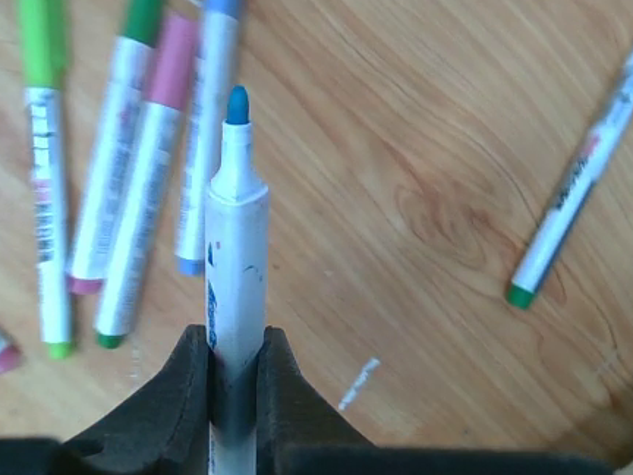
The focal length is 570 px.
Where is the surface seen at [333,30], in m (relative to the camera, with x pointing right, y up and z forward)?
(0.006, 0.075, 0.211)

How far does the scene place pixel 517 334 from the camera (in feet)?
0.78

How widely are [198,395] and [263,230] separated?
0.03 m

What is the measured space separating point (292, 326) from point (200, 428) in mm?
133

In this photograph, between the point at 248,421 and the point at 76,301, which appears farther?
the point at 76,301

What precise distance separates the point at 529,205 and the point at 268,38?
4.64 inches

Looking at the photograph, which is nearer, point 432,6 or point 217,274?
point 217,274

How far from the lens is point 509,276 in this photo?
0.23 meters

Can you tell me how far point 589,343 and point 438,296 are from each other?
0.07 meters

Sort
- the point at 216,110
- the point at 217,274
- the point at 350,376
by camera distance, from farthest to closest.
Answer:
the point at 350,376 > the point at 216,110 > the point at 217,274

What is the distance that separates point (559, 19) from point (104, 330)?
0.665 feet

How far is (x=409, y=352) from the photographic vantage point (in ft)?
0.76

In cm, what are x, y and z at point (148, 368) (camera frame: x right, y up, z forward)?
(-6.7, -5.2, 22.0)

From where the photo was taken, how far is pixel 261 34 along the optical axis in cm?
20.8

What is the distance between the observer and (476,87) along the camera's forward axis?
220 mm

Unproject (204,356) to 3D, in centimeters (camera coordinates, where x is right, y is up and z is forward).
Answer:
(-2.4, -2.5, 11.7)

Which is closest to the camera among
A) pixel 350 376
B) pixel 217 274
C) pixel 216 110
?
pixel 217 274

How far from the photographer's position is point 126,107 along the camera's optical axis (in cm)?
19.7

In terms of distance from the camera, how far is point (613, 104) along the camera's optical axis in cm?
22.1

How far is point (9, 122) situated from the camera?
20.1 centimetres

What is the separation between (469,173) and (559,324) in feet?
0.24

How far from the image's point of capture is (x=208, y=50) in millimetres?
198

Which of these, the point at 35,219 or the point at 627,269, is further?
the point at 627,269
